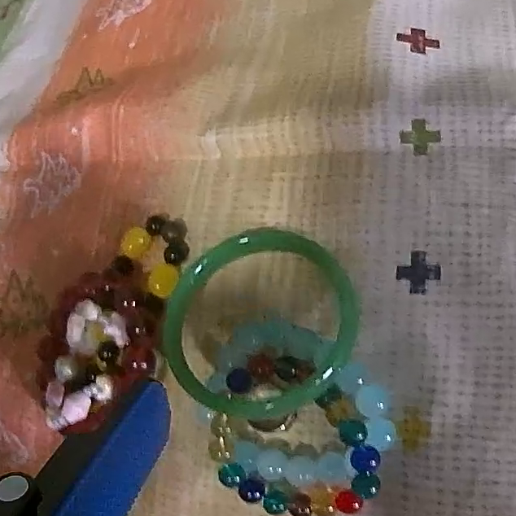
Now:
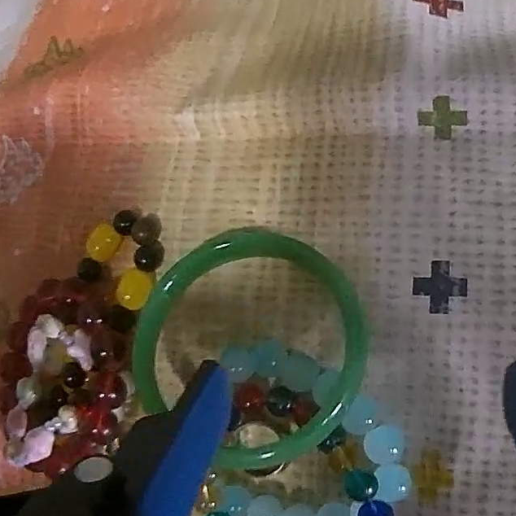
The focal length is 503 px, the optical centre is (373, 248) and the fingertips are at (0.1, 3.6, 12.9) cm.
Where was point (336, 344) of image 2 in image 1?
[332, 321]
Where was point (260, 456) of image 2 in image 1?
[265, 408]
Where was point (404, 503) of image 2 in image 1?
[390, 453]
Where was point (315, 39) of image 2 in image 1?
[316, 73]
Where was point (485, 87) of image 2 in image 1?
[455, 110]
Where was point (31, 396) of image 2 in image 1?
[68, 372]
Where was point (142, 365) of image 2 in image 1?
[170, 340]
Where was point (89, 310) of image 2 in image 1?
[125, 295]
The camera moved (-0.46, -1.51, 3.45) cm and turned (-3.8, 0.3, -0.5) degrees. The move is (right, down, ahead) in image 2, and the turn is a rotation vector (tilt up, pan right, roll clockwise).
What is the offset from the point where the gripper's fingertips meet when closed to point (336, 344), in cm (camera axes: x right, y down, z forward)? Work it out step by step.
In image 1: (332, 321)
Lens distortion: small
With the camera's turn undone = (332, 321) rotated by (3.8, -0.3, 0.5) degrees = (329, 287)
Parallax in y = 287 - 344 = -57 px
Pixels from centre = 287 - 248 = 39 px
Depth = (focal length * move down - pixels from centre * move ahead) / parallax = (503 * (-1.51) - 39 * 3.45) / (-57) = (-759.53 - 134.55) / (-57) = -894.08 / (-57) = 15.7 cm
Right of the camera = (x - centre x) * depth / focal length = (336 - 373) * 15.7 / 503 = -1.2 cm
Down from the camera = (y - centre y) * depth / focal length = (344 - 248) * 15.7 / 503 = 3.0 cm
Offset = (right, down, depth) - fingertips = (-1.2, 3.0, 15.7) - (0.1, 3.6, 12.9) = (-1.3, -0.6, 2.8) cm
Between the fingers? no
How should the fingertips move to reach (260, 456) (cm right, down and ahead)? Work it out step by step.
In image 1: (265, 408)
Lens distortion: too large to triangulate
Depth by eye: about 12.7 cm
Right of the camera: about -3.1 cm
Down from the camera: about 5.7 cm
Offset = (right, down, depth) - fingertips = (-3.1, 5.7, 12.7) - (0.1, 3.6, 12.9) = (-3.2, 2.1, -0.2) cm
Between the fingers? no
